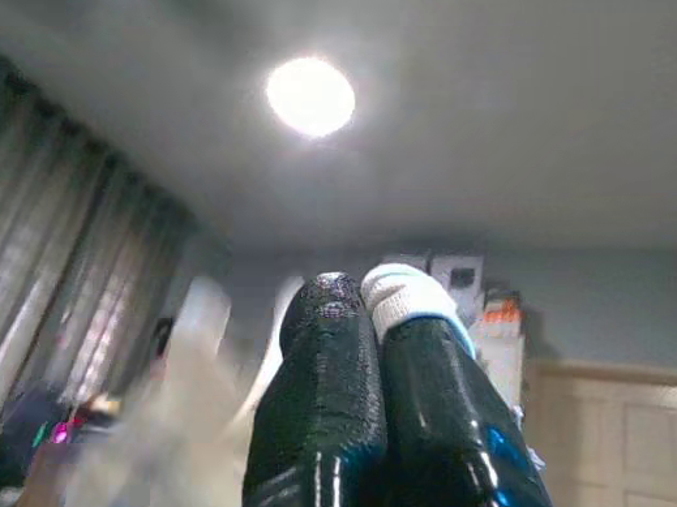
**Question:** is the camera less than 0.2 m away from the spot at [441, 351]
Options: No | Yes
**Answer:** Yes

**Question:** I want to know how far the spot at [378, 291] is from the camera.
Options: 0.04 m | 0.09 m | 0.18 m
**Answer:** 0.09 m

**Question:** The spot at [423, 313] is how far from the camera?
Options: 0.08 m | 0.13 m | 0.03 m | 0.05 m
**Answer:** 0.08 m

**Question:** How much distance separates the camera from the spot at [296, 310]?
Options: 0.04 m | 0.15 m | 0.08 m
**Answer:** 0.08 m

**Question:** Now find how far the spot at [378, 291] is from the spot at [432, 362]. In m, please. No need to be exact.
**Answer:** 0.02 m

